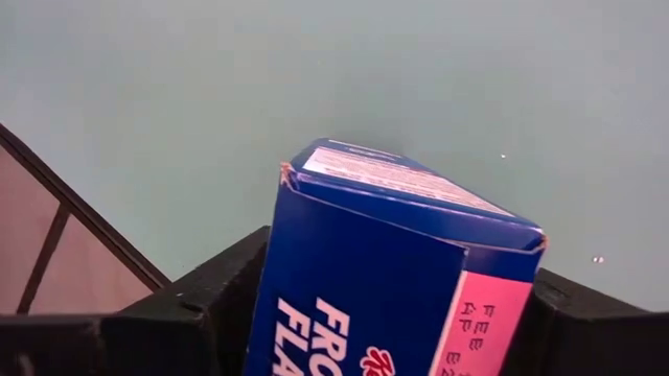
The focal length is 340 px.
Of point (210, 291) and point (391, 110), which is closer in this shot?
point (210, 291)

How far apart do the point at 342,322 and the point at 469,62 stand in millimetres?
141

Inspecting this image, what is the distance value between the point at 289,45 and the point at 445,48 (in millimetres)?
87

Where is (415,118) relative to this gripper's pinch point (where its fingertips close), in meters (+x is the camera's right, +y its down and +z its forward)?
(0.026, -0.052, 0.066)

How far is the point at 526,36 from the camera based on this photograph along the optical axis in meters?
0.15

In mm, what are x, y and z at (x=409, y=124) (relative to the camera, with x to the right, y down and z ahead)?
(34, -30, 176)

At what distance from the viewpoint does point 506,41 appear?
15.6cm

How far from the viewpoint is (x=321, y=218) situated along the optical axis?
6.4 cm

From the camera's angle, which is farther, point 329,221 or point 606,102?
point 606,102

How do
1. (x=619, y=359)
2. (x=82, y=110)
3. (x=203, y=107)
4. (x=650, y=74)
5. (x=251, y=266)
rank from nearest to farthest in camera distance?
(x=619, y=359) → (x=251, y=266) → (x=650, y=74) → (x=203, y=107) → (x=82, y=110)

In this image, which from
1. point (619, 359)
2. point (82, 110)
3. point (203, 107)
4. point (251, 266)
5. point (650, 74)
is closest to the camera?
point (619, 359)

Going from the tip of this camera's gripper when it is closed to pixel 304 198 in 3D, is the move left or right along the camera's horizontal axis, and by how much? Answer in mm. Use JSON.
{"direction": "left", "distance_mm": 18}

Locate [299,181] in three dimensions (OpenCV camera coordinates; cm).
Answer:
(-0.8, -0.1, 6.4)

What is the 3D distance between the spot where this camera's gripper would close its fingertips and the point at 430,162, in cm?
7.9

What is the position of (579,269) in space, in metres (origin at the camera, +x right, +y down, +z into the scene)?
(0.106, 0.039, 0.155)

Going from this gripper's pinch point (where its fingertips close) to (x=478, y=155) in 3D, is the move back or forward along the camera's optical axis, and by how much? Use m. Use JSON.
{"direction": "forward", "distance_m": 0.056}

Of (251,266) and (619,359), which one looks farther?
(251,266)

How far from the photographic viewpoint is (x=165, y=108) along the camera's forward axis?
0.24 meters

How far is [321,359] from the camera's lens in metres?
0.07

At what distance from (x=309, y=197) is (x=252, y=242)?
0.04 metres

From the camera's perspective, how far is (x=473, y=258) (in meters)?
0.06

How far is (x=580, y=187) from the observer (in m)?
0.15

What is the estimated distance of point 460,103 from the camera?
0.545 feet

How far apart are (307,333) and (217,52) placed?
0.20 meters

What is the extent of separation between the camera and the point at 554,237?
0.16 m

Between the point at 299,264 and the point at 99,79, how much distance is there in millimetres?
277

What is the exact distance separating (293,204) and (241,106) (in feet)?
0.54
